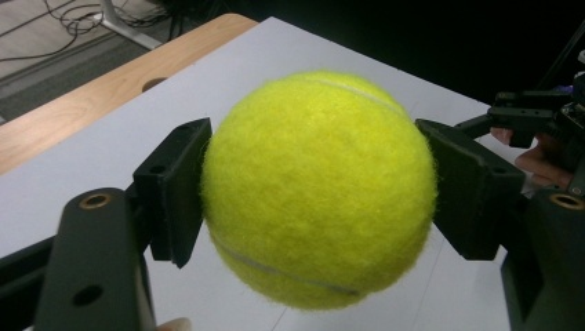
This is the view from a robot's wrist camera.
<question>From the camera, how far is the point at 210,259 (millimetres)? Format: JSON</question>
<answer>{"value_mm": 258}</answer>
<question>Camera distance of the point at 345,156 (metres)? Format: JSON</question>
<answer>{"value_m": 0.073}</answer>
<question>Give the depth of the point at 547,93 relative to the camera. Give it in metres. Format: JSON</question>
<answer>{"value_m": 0.282}</answer>
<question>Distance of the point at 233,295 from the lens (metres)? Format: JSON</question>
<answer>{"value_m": 0.242}</answer>
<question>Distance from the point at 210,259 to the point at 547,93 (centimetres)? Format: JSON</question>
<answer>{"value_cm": 34.7}</answer>
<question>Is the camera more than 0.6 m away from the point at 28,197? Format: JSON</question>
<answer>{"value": false}</answer>
